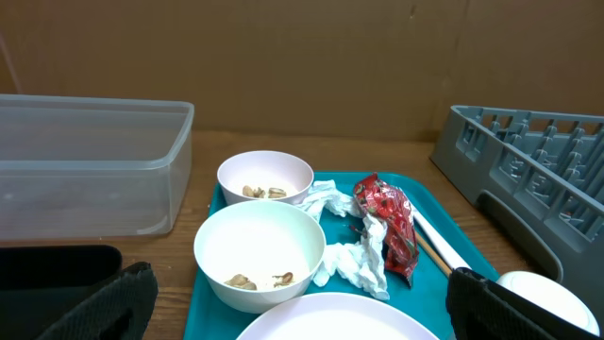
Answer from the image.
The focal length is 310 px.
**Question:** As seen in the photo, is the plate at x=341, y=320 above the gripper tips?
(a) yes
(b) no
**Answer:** (b) no

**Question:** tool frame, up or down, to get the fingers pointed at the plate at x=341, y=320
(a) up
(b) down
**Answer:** (b) down

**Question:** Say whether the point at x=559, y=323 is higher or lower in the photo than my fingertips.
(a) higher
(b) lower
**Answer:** (b) lower

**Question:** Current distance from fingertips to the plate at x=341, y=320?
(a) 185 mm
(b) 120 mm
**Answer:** (a) 185 mm

